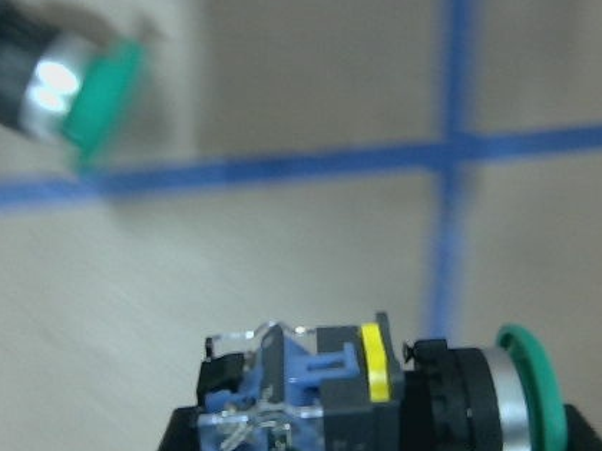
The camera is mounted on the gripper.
<question>Depth estimate for the surface at <207, 23>, please. In m, please. Tell me briefly.</question>
<answer>The camera is separated from the surface at <207, 23> by 0.190 m.</answer>
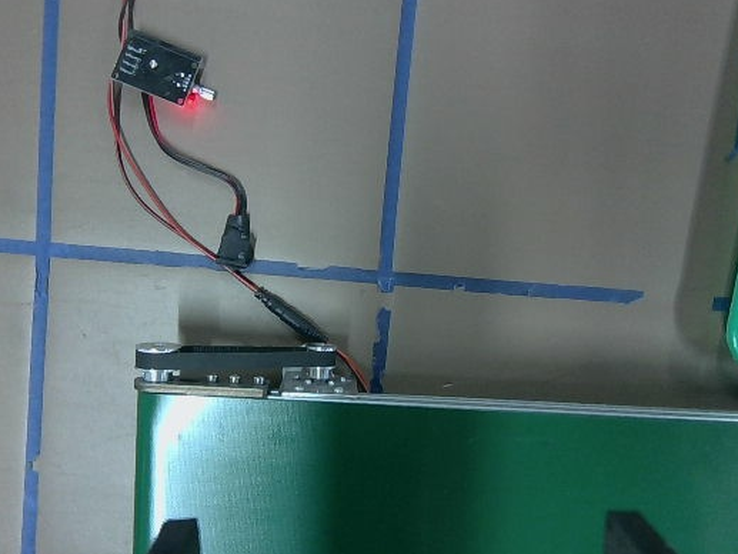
<question>Depth estimate for the surface at <681, 214>, please. In m, please. Tell me briefly.</question>
<answer>The camera is separated from the surface at <681, 214> by 0.479 m.</answer>
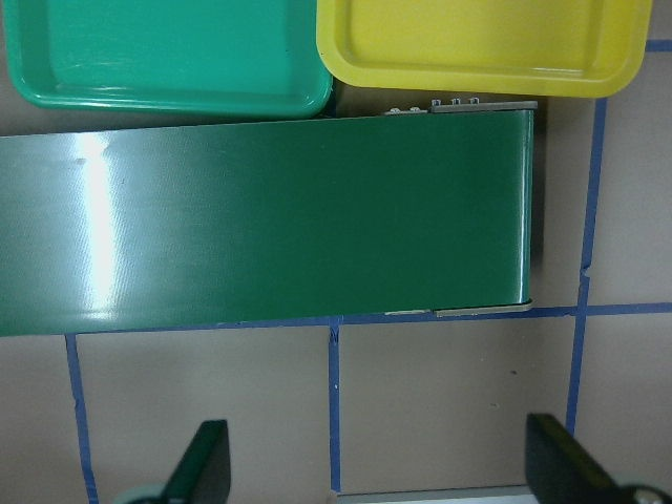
<question>Depth estimate for the surface at <166, 453>, please. In m, please. Tell me briefly.</question>
<answer>The camera is separated from the surface at <166, 453> by 0.482 m.</answer>
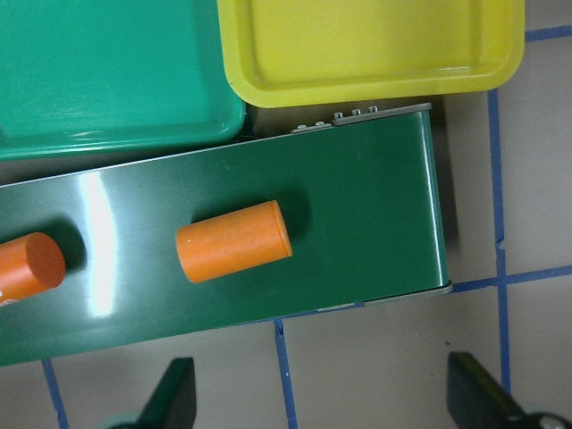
<question>Depth estimate for the surface at <68, 266>, please. In m, please. Tell me briefly.</question>
<answer>The camera is separated from the surface at <68, 266> by 0.344 m.</answer>
